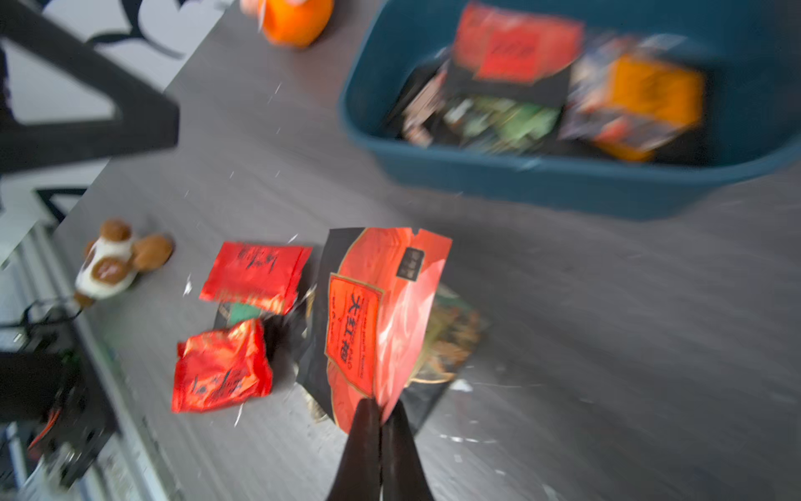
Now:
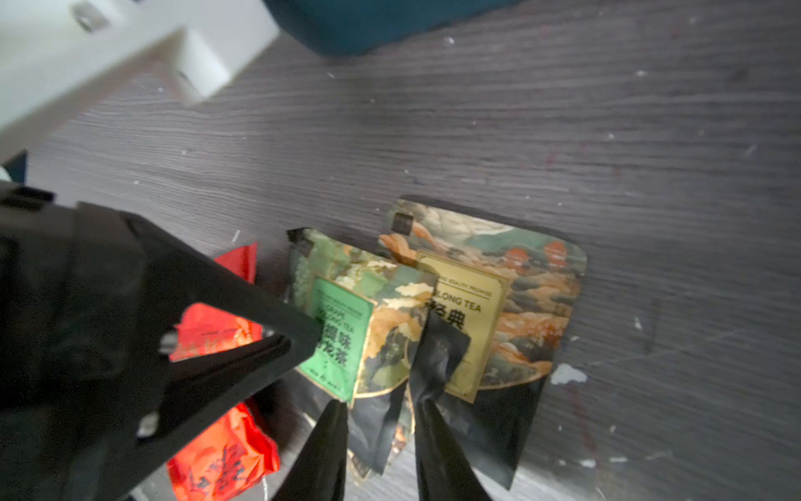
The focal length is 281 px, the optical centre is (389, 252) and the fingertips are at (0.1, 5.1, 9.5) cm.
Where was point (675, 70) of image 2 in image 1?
[545, 256]
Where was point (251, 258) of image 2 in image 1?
[302, 258]
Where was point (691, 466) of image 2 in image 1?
[504, 451]
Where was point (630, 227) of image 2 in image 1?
[510, 318]
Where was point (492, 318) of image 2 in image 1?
[432, 340]
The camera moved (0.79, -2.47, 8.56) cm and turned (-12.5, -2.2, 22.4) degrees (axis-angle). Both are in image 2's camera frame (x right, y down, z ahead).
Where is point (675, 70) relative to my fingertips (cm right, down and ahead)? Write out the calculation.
Same point in image 1: (545, 256)
Lens distortion: small
With the camera's turn undone = (545, 256) rotated by (12.5, 2.2, -22.4) degrees = (543, 128)
Disparity in x = 543 - 675 = -132 px
Pixels from centre = 543 - 389 = 154 px
Depth = (focal length × move right - pixels from centre × move ahead) / disparity = (281 × 0.79 - 154 × 8.56) / (-132) = (221.99 - 1318.24) / (-132) = -1096.25 / (-132) = 8.3 cm
Right of the camera ≈ 8.5 cm
Down from the camera ≈ -5.0 cm
Offset = (right, down, depth) - fingertips = (8.5, -5.0, 8.3) - (0.1, 5.1, 9.5) = (8.4, -10.1, -1.2) cm
If I closed now, would that point be between the fingertips? no
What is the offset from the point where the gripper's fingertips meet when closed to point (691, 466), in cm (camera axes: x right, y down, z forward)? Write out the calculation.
Same point in image 1: (504, 451)
Lens distortion: small
With the camera's turn undone = (504, 451) rotated by (12.5, 2.2, -22.4) degrees = (555, 321)
Disparity in y = 321 - 466 = -145 px
Pixels from centre = 321 - 252 = 69 px
Depth = (focal length × move down - pixels from centre × move ahead) / disparity = (281 × (-2.47) - 69 × 8.56) / (-145) = (-694.07 - 590.64) / (-145) = -1284.71 / (-145) = 8.9 cm
Right of the camera ≈ 9.7 cm
Down from the camera ≈ 6.3 cm
Offset = (right, down, depth) - fingertips = (9.7, 6.3, 8.9) - (0.1, 5.1, 9.5) = (9.6, 1.2, -0.6) cm
If I closed now, would that point be between the fingertips? no
